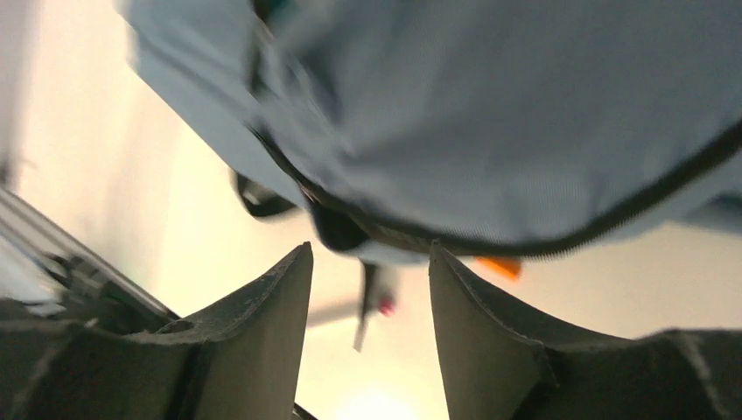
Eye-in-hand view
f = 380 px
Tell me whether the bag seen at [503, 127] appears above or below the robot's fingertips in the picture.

above

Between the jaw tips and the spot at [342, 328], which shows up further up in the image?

the jaw tips

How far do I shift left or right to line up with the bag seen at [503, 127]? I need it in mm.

66 to the right

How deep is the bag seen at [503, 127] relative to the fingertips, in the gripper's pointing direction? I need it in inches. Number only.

2.7

